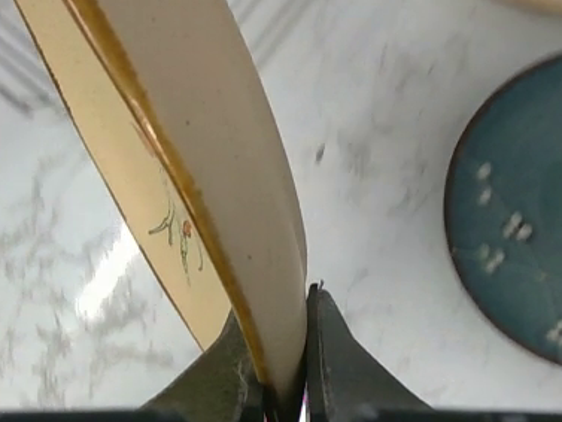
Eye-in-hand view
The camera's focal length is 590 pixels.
depth to the spot at pixel (26, 295): 48 centimetres
camera depth of the spot at pixel (157, 354): 45 centimetres
distance between the spot at pixel (395, 105) and the spot at pixel (315, 120): 6 centimetres
Distance (the spot at pixel (360, 137), the spot at pixel (26, 295)): 30 centimetres
Euclidean the spot at pixel (157, 354)–the spot at pixel (450, 266): 23 centimetres
